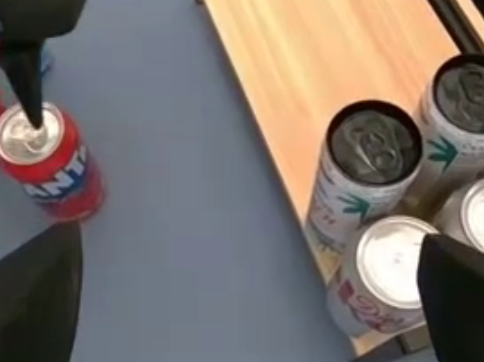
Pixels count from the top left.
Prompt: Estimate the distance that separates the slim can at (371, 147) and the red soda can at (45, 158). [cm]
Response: 23.4

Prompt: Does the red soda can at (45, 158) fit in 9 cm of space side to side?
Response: yes

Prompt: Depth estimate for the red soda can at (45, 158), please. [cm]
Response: 43.0

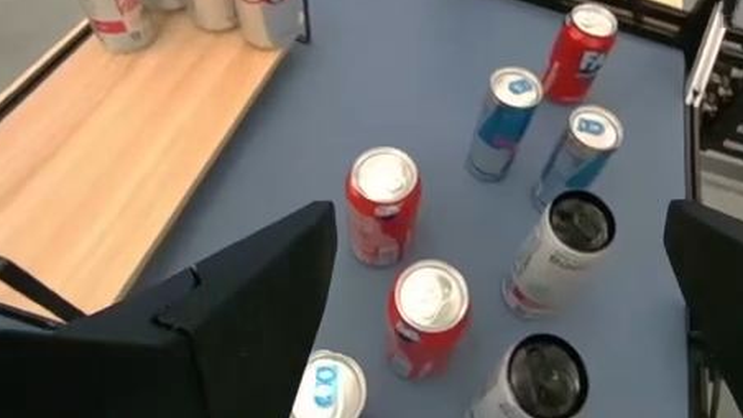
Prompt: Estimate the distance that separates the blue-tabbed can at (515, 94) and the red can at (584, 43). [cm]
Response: 15.5

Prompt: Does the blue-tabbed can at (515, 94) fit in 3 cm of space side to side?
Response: no

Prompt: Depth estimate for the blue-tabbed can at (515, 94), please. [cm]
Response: 51.6

